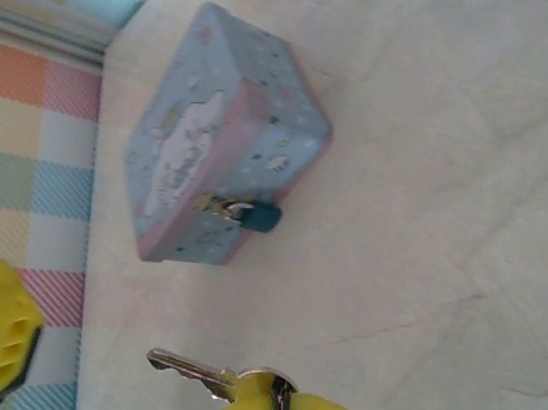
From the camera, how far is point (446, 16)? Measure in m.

0.292

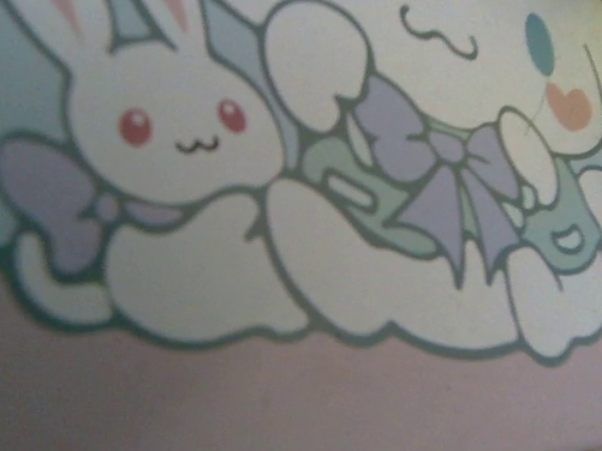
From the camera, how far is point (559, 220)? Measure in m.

0.050

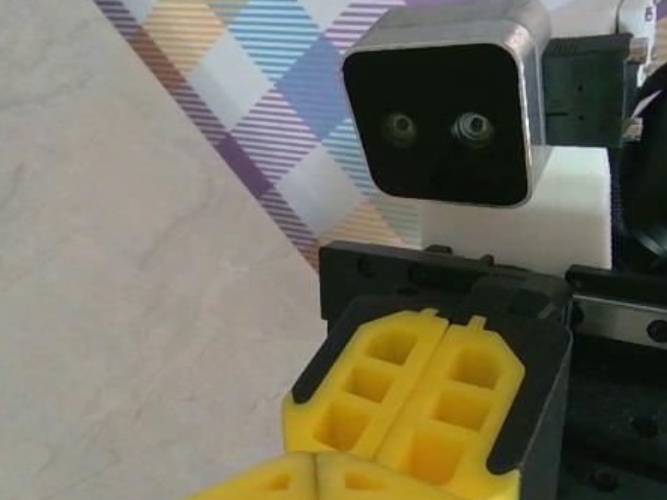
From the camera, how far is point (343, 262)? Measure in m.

0.172

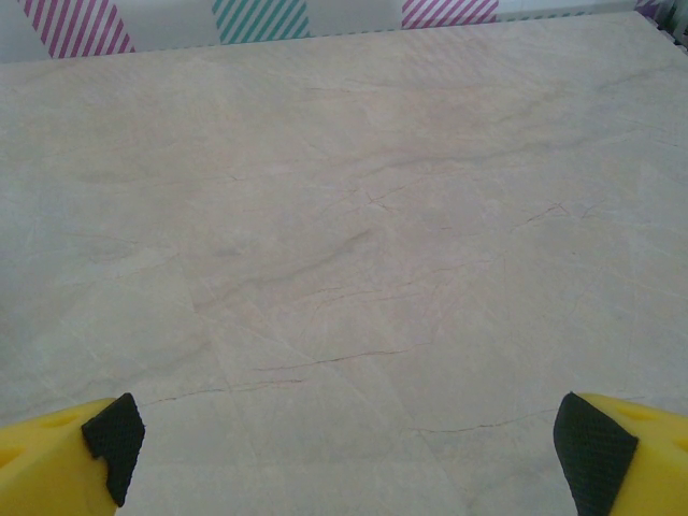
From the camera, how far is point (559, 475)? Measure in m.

0.142

